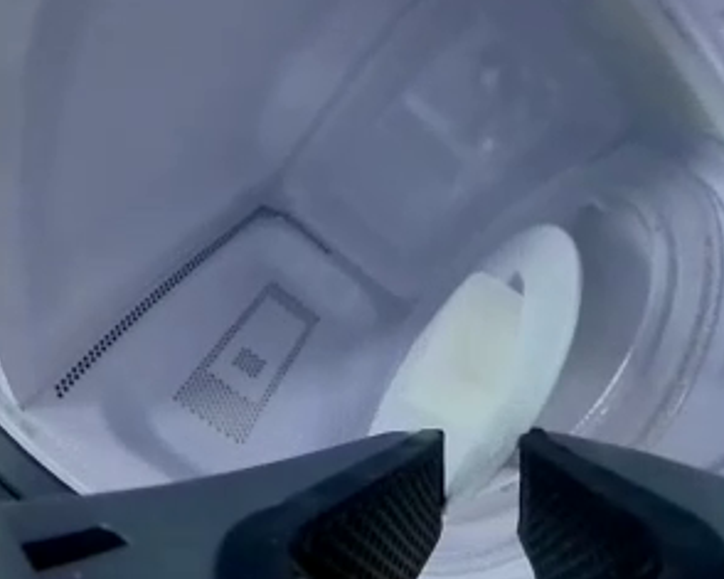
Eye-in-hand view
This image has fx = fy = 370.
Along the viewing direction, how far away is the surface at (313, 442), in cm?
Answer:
~27.7 centimeters
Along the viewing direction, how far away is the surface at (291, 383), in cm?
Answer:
~30.3 centimeters
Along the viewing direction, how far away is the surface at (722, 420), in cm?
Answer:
~7.0 centimeters
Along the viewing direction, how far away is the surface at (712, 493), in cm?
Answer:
~4.9 centimeters
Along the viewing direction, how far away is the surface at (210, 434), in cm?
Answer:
~24.6 centimeters
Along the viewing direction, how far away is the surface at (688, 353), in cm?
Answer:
~8.9 centimeters
